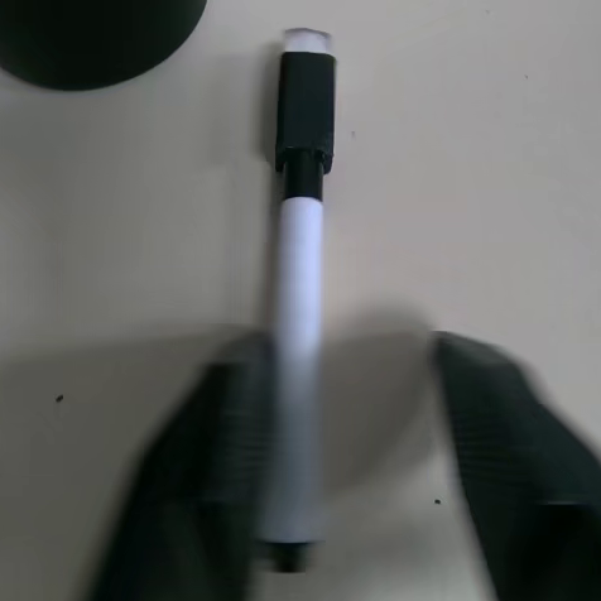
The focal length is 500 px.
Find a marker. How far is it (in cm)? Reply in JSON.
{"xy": [303, 145], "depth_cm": 11.1}
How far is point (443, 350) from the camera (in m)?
0.095
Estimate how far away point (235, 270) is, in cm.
11.4
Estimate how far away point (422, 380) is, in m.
0.107
